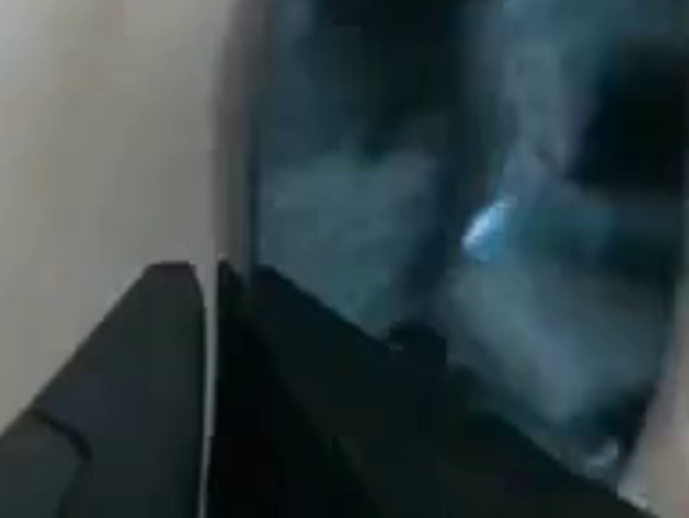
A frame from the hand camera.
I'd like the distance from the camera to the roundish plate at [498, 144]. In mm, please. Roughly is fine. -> approx. 136 millimeters
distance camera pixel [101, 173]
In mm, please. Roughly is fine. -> approx. 130 millimeters
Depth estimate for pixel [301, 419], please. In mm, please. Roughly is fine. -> approx. 81 millimeters
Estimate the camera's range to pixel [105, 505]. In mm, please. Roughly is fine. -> approx. 64 millimeters
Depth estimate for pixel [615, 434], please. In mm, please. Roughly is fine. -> approx. 150 millimeters
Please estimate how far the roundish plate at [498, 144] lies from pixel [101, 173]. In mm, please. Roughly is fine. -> approx. 45 millimeters
